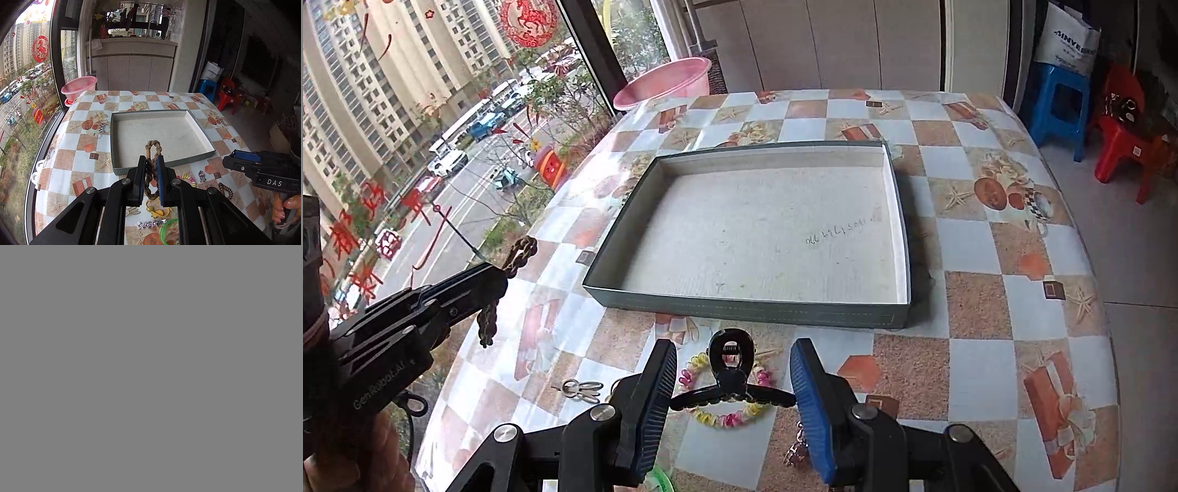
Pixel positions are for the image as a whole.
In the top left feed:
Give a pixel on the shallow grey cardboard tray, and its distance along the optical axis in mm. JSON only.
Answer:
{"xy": [195, 120], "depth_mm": 408}

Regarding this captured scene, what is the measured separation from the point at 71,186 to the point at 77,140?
0.484 ft

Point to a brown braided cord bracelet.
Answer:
(152, 151)

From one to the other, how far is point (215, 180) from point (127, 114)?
354 millimetres

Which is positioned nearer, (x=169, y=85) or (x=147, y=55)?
(x=147, y=55)

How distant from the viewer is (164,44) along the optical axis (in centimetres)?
118.6

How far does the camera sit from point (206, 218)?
48 mm

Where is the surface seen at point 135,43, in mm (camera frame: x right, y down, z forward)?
(-198, -1036, 1130)

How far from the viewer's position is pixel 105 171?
0.851ft

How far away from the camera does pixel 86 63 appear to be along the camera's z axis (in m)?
1.17

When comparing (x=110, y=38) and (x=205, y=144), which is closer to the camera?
(x=205, y=144)

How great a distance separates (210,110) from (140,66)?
119.1 cm

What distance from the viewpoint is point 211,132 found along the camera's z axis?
0.42 metres

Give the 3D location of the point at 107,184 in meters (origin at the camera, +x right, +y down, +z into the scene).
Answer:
(-0.102, 0.130, 0.233)

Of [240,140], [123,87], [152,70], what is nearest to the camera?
[240,140]

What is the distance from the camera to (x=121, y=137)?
34.7cm

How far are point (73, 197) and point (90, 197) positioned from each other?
0.22 m

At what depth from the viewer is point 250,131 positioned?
1.50m

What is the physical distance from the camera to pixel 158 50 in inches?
48.69
